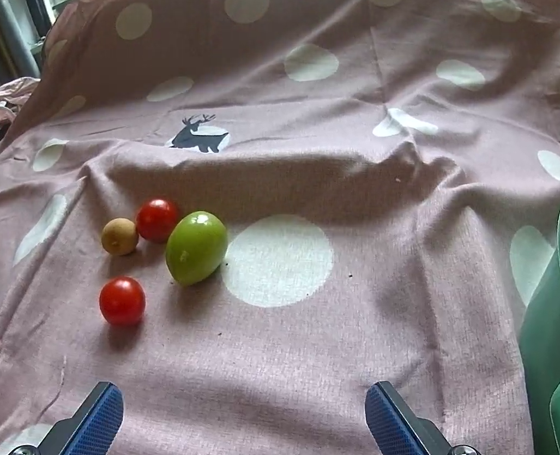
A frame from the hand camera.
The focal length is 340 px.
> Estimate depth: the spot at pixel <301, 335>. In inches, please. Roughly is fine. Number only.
7
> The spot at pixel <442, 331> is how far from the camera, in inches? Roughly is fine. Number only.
6
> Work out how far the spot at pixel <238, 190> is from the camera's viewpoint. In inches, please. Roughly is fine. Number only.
9
